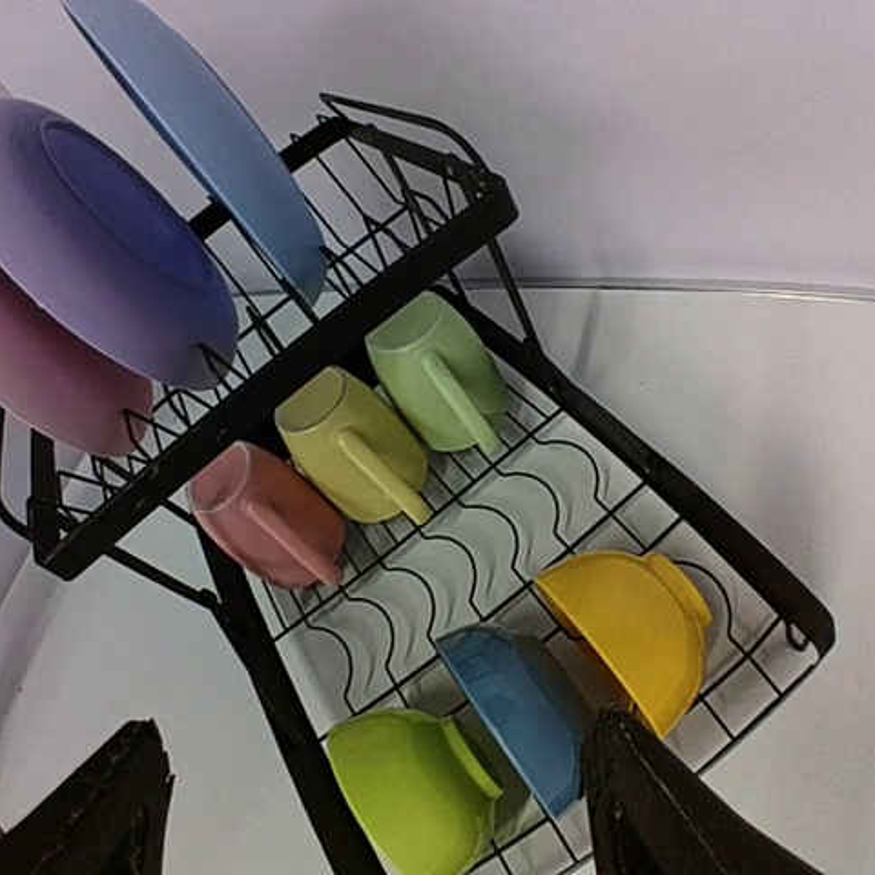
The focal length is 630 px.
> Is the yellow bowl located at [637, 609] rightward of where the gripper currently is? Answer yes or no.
yes
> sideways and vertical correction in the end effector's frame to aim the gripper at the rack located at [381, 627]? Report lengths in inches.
0.2 in right, 8.4 in down
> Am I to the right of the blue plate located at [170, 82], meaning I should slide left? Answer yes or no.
yes
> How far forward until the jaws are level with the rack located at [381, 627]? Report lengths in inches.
10.0 in
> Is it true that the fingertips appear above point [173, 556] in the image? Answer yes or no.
no
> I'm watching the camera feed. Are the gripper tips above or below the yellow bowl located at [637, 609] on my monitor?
below
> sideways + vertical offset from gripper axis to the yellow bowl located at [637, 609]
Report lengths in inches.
4.8 in right, 3.9 in down
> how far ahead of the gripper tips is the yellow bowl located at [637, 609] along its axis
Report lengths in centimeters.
14.1 cm
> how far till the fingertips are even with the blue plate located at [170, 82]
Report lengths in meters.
0.160 m
